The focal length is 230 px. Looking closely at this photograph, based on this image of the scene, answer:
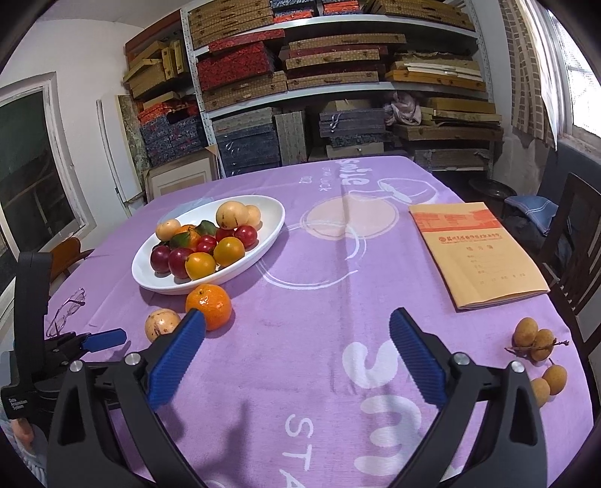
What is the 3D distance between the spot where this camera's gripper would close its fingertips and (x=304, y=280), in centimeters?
13.1

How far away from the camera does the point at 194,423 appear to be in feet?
0.43

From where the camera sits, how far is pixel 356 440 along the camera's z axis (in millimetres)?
112

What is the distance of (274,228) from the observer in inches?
13.11

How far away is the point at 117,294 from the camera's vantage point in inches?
11.68

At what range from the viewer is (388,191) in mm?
427

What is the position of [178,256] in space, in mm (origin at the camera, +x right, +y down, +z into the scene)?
(-153, 12, 269)

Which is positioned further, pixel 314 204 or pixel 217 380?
pixel 314 204

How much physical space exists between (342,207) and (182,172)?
134.9cm

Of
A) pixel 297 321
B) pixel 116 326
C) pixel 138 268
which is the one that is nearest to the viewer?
pixel 297 321

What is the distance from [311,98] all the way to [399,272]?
140.5 cm

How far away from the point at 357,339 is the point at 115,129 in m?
1.87

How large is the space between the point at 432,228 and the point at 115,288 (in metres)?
0.53

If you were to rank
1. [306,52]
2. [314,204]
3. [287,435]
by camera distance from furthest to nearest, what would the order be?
[306,52] → [314,204] → [287,435]

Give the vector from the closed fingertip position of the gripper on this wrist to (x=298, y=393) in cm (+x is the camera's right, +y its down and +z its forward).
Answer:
(0.0, 7.5, 2.3)

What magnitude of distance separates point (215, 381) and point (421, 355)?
170mm

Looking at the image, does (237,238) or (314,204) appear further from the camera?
(314,204)

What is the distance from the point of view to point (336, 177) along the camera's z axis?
542 mm

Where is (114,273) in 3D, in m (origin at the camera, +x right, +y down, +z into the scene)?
(-0.372, 0.052, 0.360)

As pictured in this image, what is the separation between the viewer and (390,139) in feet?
4.01

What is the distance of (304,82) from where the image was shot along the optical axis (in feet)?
3.51

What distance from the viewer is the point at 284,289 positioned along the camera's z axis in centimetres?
25.3

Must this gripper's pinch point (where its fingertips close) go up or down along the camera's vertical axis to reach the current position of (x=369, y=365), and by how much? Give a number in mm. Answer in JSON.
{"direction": "down", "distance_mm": 58}

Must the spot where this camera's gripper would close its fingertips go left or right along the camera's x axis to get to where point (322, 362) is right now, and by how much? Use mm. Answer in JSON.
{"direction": "right", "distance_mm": 20}

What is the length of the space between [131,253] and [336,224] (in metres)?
0.44

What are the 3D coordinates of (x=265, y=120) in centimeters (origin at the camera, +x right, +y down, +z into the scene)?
(-19.6, -78.0, 125.6)

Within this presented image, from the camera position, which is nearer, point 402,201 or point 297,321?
point 297,321
